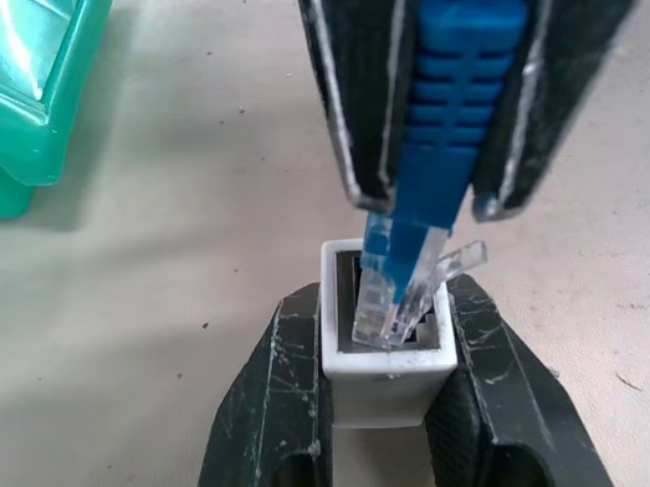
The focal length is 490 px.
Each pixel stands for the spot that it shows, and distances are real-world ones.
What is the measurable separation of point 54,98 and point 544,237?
0.356ft

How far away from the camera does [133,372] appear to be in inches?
3.72

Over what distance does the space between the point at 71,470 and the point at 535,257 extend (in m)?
0.10

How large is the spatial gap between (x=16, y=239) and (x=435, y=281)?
0.336 feet

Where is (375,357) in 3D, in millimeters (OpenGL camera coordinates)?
(7, -16, -67)

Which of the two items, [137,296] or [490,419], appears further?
[137,296]

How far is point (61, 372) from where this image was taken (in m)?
0.10

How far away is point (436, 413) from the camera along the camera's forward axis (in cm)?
7.4

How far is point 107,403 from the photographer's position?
92 millimetres

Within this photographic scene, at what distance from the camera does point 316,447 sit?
5.7cm

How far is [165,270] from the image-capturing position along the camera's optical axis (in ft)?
0.35

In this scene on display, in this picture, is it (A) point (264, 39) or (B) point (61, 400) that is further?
(A) point (264, 39)

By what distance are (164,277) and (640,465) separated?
95mm

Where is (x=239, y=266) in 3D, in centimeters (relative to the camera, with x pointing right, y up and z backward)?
(-1.8, -0.5, -10.6)

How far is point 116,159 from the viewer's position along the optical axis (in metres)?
0.13

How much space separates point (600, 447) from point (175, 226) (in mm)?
95

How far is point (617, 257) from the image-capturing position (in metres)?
0.10

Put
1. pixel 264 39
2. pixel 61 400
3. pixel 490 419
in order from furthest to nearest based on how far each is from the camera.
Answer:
pixel 264 39
pixel 61 400
pixel 490 419

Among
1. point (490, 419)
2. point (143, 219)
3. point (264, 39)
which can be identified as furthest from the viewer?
point (264, 39)

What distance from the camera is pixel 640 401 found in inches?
3.26

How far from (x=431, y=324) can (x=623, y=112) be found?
8.8 centimetres

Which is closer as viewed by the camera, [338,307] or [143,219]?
[338,307]

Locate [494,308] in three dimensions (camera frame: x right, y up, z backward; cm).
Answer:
(2.7, -1.1, -7.9)
